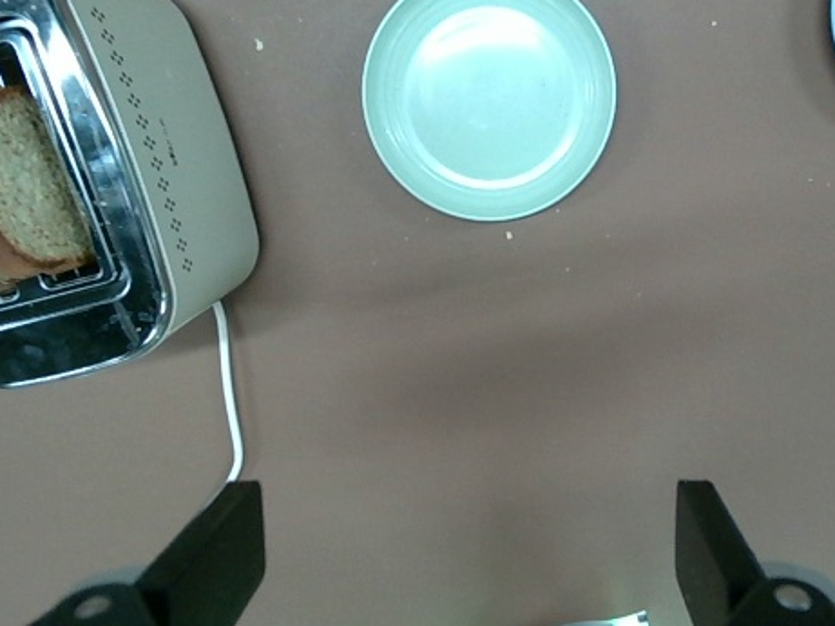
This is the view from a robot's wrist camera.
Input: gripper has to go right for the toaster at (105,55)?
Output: No
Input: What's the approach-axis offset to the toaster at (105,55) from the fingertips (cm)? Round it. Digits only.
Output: 26
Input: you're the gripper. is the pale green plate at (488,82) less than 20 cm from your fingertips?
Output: No
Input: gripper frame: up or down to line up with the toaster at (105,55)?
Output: up
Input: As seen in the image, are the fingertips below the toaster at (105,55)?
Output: Yes
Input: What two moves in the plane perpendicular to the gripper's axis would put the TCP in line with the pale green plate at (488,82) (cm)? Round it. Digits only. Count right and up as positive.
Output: -1, 15
